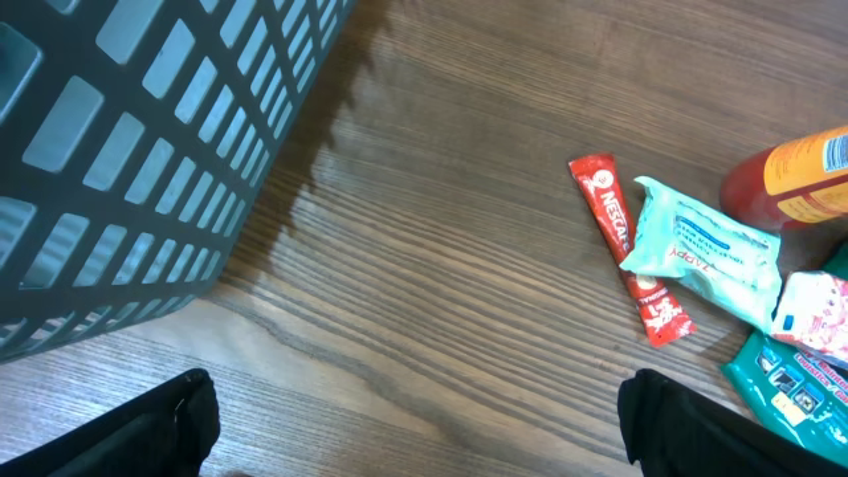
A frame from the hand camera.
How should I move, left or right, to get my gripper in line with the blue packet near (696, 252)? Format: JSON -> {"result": "right"}
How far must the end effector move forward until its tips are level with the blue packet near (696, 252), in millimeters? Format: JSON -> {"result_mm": 199}
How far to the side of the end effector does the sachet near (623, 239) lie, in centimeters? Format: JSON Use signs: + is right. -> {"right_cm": 15.1}
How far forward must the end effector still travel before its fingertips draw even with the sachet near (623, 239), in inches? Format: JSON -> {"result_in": 8.8}
